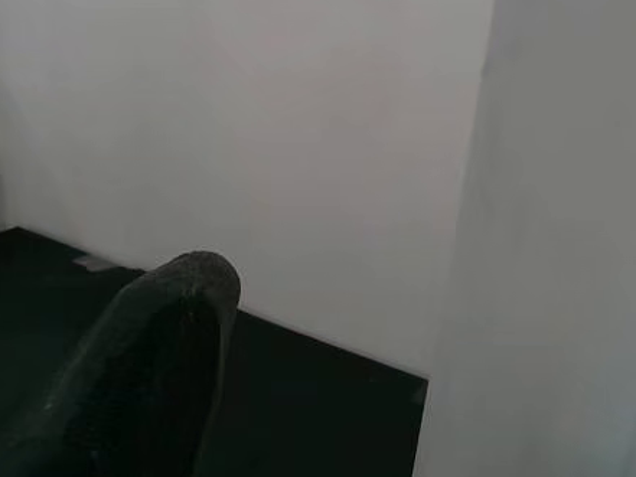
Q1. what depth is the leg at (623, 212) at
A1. 2.3 in

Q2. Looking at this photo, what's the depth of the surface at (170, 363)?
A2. 2.9 in

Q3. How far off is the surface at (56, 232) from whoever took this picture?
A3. 32.9 in

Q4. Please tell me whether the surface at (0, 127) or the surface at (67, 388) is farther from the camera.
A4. the surface at (0, 127)

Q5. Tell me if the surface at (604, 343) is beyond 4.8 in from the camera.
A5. no

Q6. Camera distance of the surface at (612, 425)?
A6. 2.5 in

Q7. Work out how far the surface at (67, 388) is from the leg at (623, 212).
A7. 2.5 in

